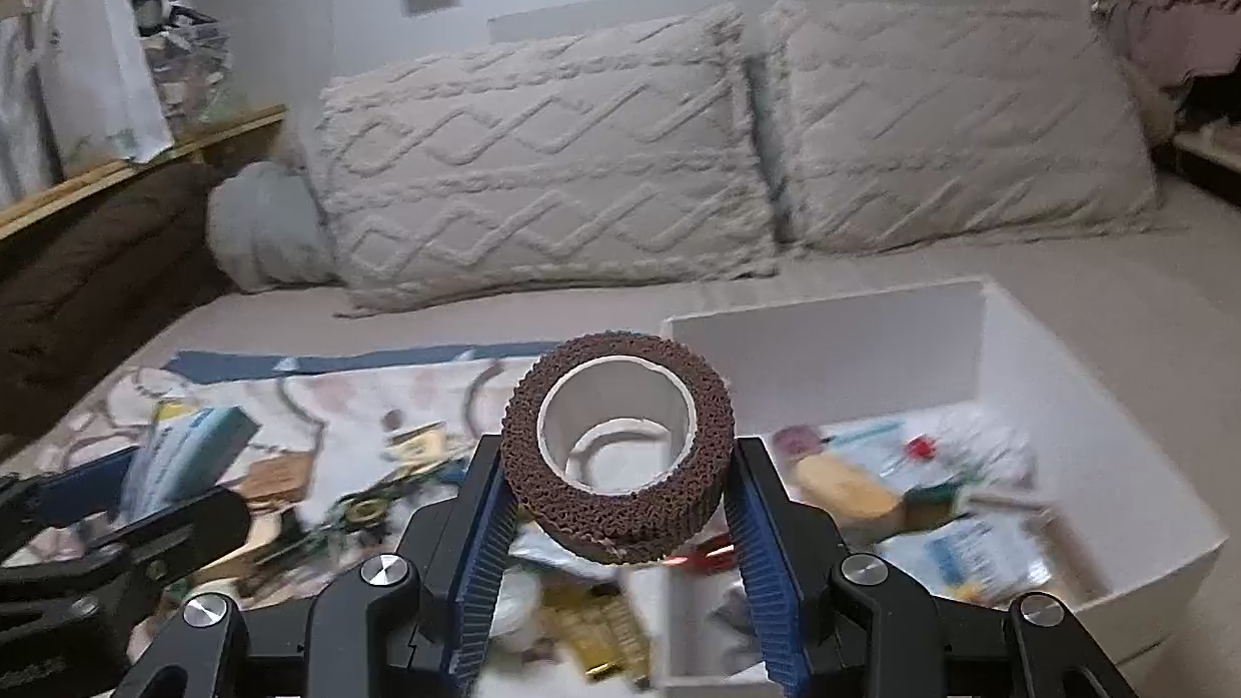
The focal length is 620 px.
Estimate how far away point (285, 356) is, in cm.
71.8
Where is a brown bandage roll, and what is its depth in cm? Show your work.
Pixel: (586, 382)
Edges: (504, 417), (725, 474)
Size in the image = sqrt((725 - 504)**2 + (474 - 417)**2) = 228 px
Actual size ~ 4.1 cm
Distance from the camera = focal length * actual size / size in the image = 620 * 4.1 / 228 = 11.1 cm
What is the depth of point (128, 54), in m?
0.755
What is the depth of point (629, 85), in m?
0.829
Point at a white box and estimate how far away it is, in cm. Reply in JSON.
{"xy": [926, 345], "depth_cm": 45.1}
